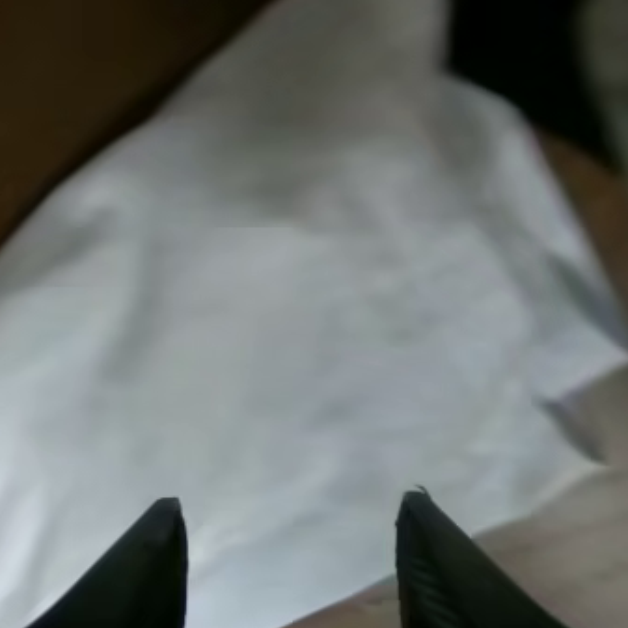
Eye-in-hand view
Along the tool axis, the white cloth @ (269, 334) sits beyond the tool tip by 0.095 meters.
